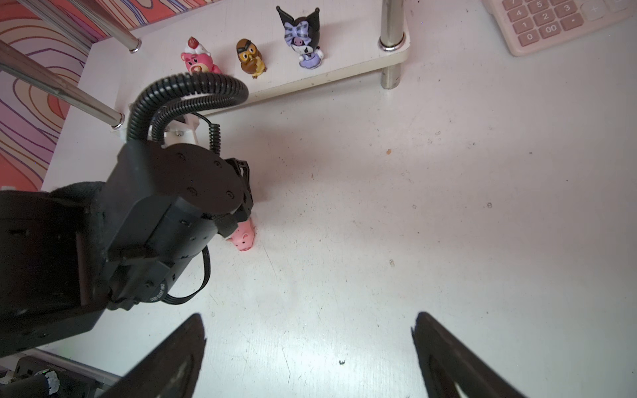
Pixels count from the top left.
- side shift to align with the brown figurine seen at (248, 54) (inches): 3 to the left
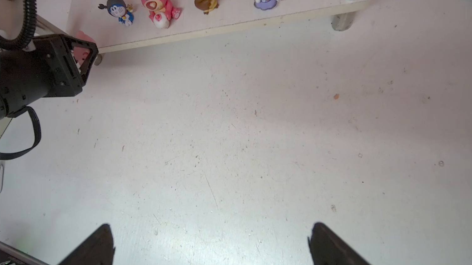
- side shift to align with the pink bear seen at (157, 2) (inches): 3 to the left
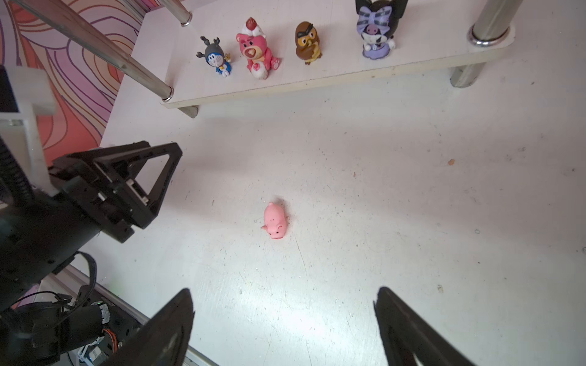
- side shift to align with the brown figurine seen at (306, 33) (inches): 1 to the right
